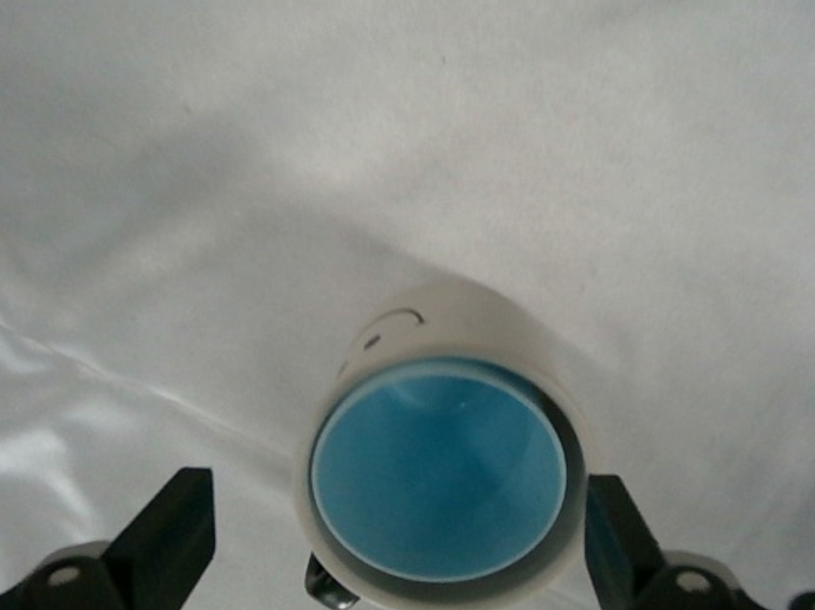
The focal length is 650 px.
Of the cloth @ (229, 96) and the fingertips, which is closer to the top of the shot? the cloth @ (229, 96)
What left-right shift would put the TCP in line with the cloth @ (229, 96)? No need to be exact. left 0.07 m
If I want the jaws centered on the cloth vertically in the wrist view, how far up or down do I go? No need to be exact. up 0.12 m
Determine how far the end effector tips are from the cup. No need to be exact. approximately 0.10 m
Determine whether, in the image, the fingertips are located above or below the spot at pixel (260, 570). above
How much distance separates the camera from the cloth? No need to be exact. approximately 0.25 m
